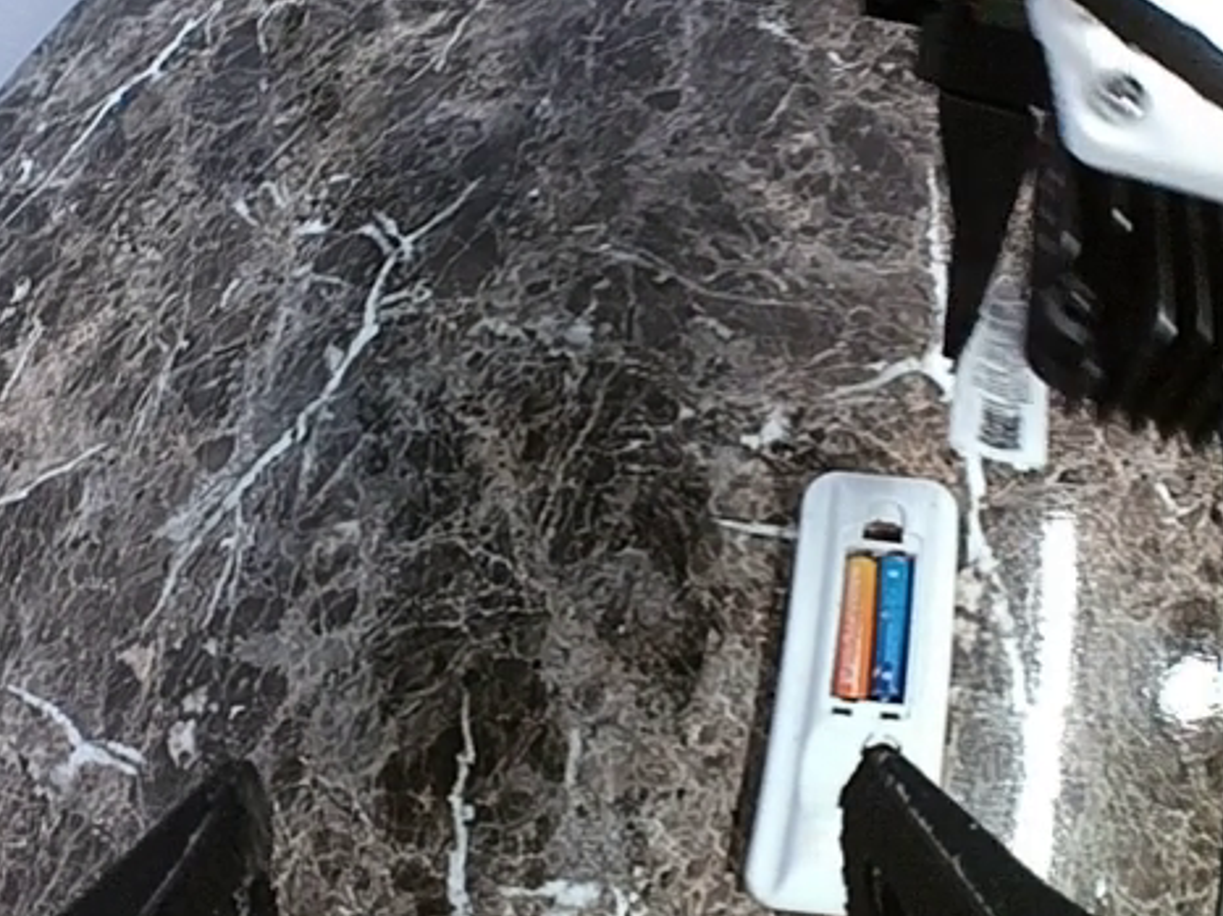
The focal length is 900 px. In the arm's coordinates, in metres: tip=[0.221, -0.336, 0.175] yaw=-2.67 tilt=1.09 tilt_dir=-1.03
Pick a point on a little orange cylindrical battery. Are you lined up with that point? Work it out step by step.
Little orange cylindrical battery: at (856, 639)
Spot straight below the gripper: (643, 878)
Gap right in the image ≈ 0.064 m
Gap up in the image ≈ 0.060 m
Image right, in the arm's axes = (cos(yaw), sin(yaw)) = (cos(-2.67), sin(-2.67)) = (-0.891, -0.454)
Image up, in the arm's axes = (-sin(yaw), cos(yaw)) = (0.454, -0.891)
Move = gap right × image right + gap up × image up = 0.064 × (-0.891, -0.454) + 0.060 × (0.454, -0.891) = (-0.030, -0.083) m
New position = tip + move = (0.221, -0.336) + (-0.030, -0.083) = (0.191, -0.419) m
Distance to move = √((-0.030)² + (-0.083)²) = 0.088 m
Lined up (within 0.02 m)? 0.088 ≥ 0.02, so no
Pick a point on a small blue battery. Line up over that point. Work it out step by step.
Small blue battery: at (891, 568)
Spot straight below the gripper: (643, 878)
Gap right in the image ≈ 0.078 m
Gap up in the image ≈ 0.079 m
Image right, in the arm's axes = (cos(yaw), sin(yaw)) = (cos(-2.67), sin(-2.67)) = (-0.891, -0.454)
Image up, in the arm's axes = (-sin(yaw), cos(yaw)) = (0.454, -0.891)
Move = gap right × image right + gap up × image up = 0.078 × (-0.891, -0.454) + 0.079 × (0.454, -0.891) = (-0.034, -0.106) m
New position = tip + move = (0.221, -0.336) + (-0.034, -0.106) = (0.187, -0.442) m
Distance to move = √((-0.034)² + (-0.106)²) = 0.111 m
Lined up before moving (within 0.02 m)? 0.111 ≥ 0.02, so no
